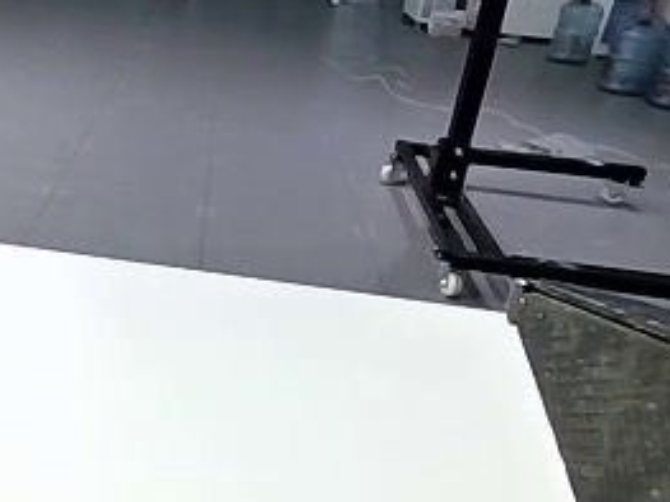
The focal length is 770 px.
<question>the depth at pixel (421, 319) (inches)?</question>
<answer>Pixel (421, 319) is at a depth of 18.2 inches.</answer>
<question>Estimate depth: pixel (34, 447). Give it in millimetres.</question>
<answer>The depth of pixel (34, 447) is 304 millimetres.</answer>
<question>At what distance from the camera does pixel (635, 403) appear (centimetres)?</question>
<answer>Along the camera's viewing axis, pixel (635, 403) is 8.0 centimetres out.</answer>
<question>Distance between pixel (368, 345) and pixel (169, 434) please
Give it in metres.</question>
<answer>Going straight from pixel (368, 345) to pixel (169, 434) covers 0.135 metres.</answer>
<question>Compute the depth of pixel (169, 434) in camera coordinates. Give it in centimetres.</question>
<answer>Pixel (169, 434) is at a depth of 33.1 centimetres.</answer>
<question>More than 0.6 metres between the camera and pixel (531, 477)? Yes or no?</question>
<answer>no</answer>
